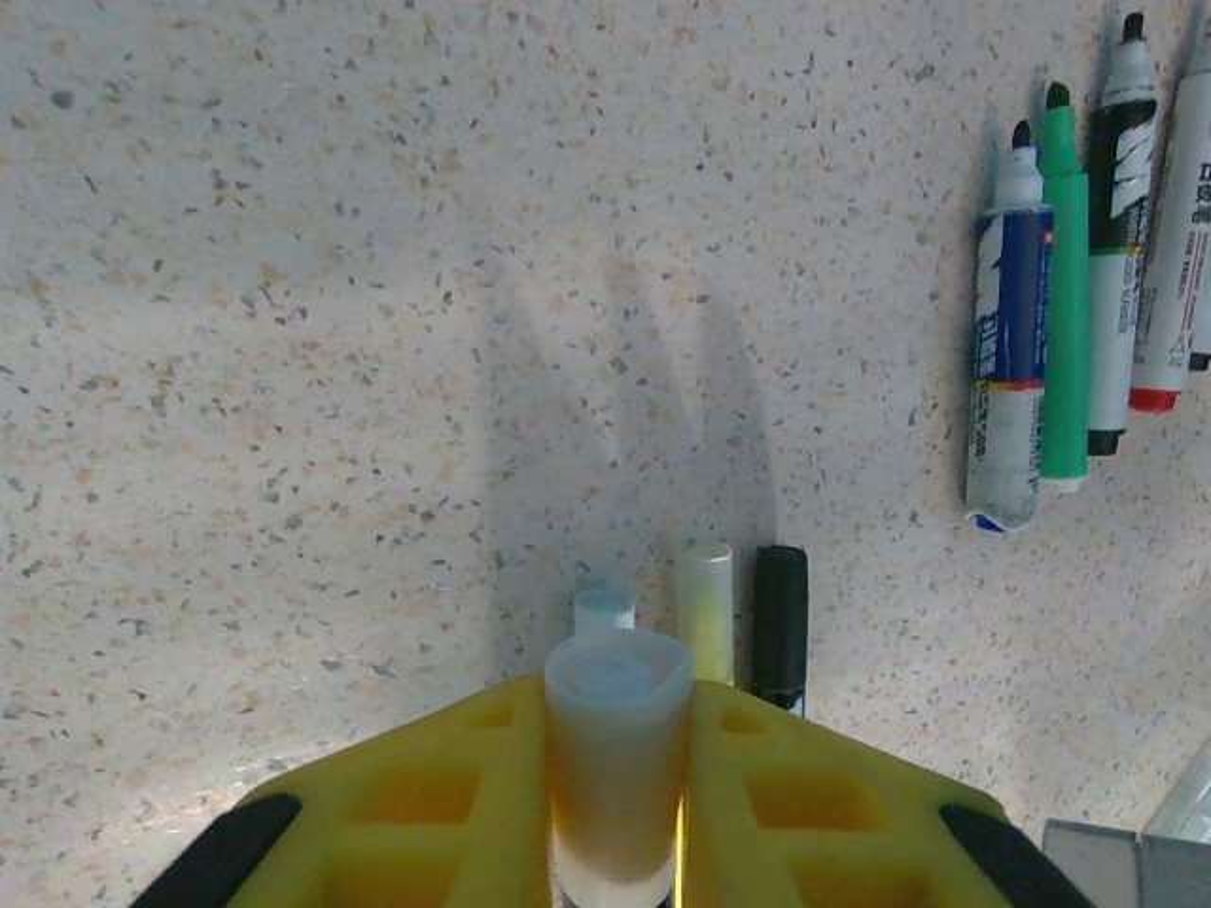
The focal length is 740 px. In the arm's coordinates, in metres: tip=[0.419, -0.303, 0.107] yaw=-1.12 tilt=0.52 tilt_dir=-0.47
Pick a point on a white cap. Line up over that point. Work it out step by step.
White cap: at (617, 778)
Going straight down, the gripper lands at: (615, 723)
Gap right in the picture ≈ -0.003 m
Gap up in the picture ≈ -0.002 m
Picture right, in the arm's axes = (cos(yaw), sin(yaw)) = (cos(-1.12), sin(-1.12)) = (0.436, -0.900)
Picture up, in the arm's axes = (-sin(yaw), cos(yaw)) = (0.900, 0.436)
Move = gap right * picture right + gap up * picture up = -0.003 * (0.436, -0.900) + (-0.002) * (0.900, 0.436) = (-0.003, 0.002) m
Target = tip + move = (0.419, -0.303) + (-0.003, 0.002) = (0.416, -0.301) m
Length of the move = sqrt((-0.003)^2 + 0.002^2) = 0.004 m
Lined up before moving (within 0.02 m)? 0.004 < 0.02, so yes
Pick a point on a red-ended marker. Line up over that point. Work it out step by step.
Red-ended marker: at (1175, 246)
Going straight down, the gripper lands at: (615, 723)
Gap right in the picture ≈ 0.231 m
Gap up in the picture ≈ 0.076 m
Picture right, in the arm's axes = (cos(yaw), sin(yaw)) = (cos(-1.12), sin(-1.12)) = (0.436, -0.900)
Picture up, in the arm's axes = (-sin(yaw), cos(yaw)) = (0.900, 0.436)
Move = gap right * picture right + gap up * picture up = 0.231 * (0.436, -0.900) + 0.076 * (0.900, 0.436) = (0.169, -0.175) m
Target = tip + move = (0.419, -0.303) + (0.169, -0.175) = (0.588, -0.478) m
Length of the move = sqrt(0.169^2 + (-0.175)^2) = 0.243 m
Lined up before moving (within 0.02 m)? 0.243 >= 0.02, so no
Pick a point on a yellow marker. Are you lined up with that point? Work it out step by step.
Yellow marker: at (704, 610)
Going straight down, the gripper lands at: (615, 723)
Gap right in the picture ≈ 0.061 m
Gap up in the picture ≈ -0.023 m, after correcting for the viewing angle (in raw pixels, the point is above the landing spot)
Picture right, in the arm's axes = (cos(yaw), sin(yaw)) = (cos(-1.12), sin(-1.12)) = (0.436, -0.900)
Picture up, in the arm's axes = (-sin(yaw), cos(yaw)) = (0.900, 0.436)
Move = gap right * picture right + gap up * picture up = 0.061 * (0.436, -0.900) + (-0.023) * (0.900, 0.436) = (0.006, -0.065) m
Target = tip + move = (0.419, -0.303) + (0.006, -0.065) = (0.425, -0.368) m
Length of the move = sqrt(0.006^2 + (-0.065)^2) = 0.065 m
Lined up (within 0.02 m)? 0.065 >= 0.02, so no
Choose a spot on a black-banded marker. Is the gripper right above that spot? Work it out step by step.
Black-banded marker: at (1128, 190)
Going straight down, the gripper lands at: (615, 723)
Gap right in the picture ≈ 0.206 m
Gap up in the picture ≈ 0.091 m
Picture right, in the arm's axes = (cos(yaw), sin(yaw)) = (cos(-1.12), sin(-1.12)) = (0.436, -0.900)
Picture up, in the arm's axes = (-sin(yaw), cos(yaw)) = (0.900, 0.436)
Move = gap right * picture right + gap up * picture up = 0.206 * (0.436, -0.900) + 0.091 * (0.900, 0.436) = (0.172, -0.146) m
Target = tip + move = (0.419, -0.303) + (0.172, -0.146) = (0.591, -0.449) m
Length of the move = sqrt(0.172^2 + (-0.146)^2) = 0.226 m
Lined up (within 0.02 m)? 0.226 >= 0.02, so no
